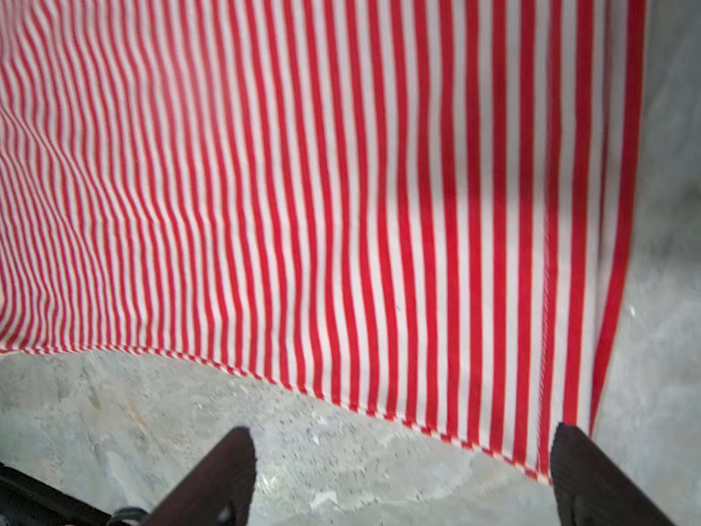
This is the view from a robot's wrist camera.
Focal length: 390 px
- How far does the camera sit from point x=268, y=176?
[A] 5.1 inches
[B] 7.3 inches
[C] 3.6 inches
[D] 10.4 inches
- B
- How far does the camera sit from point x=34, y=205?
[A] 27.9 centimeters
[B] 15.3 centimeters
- A
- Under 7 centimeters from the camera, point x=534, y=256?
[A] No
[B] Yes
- A
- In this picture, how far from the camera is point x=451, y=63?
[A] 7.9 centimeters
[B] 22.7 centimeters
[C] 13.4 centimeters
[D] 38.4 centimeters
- C
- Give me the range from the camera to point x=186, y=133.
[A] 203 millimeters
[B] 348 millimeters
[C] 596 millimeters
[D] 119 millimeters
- A
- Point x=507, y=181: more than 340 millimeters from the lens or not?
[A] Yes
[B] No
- B
